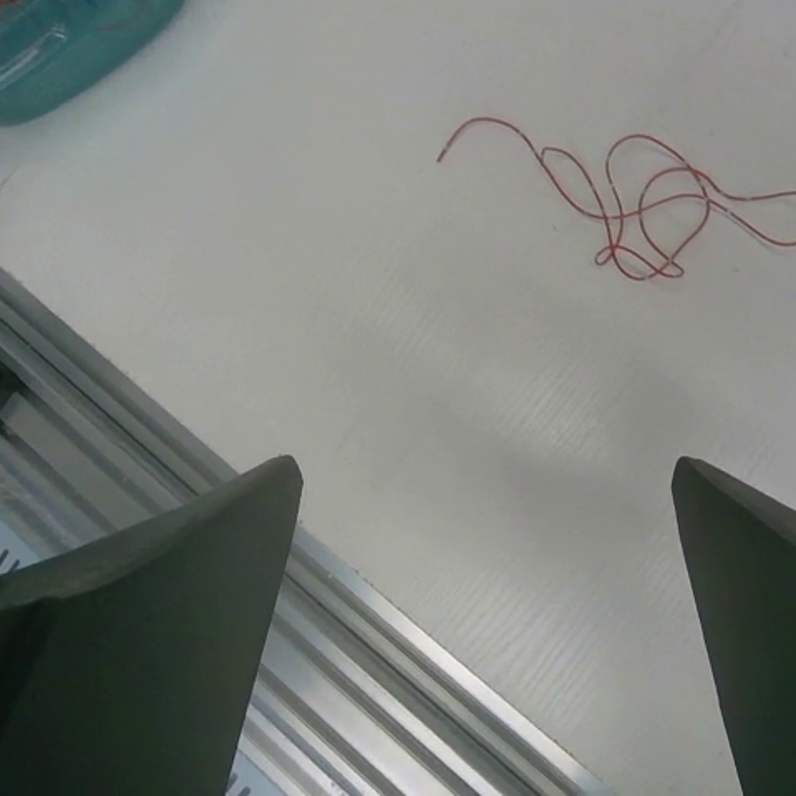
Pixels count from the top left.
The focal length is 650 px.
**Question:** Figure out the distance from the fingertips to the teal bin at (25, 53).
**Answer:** 38.2 cm

